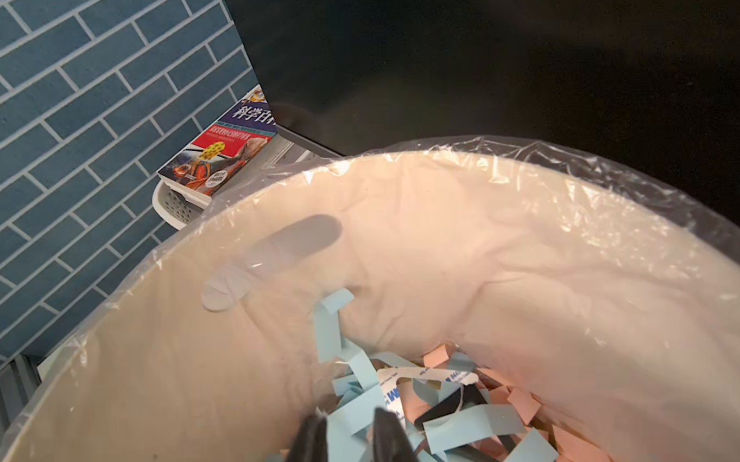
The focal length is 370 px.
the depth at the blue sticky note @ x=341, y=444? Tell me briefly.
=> Measured from the camera, the blue sticky note @ x=341, y=444 is 27.8 centimeters away.
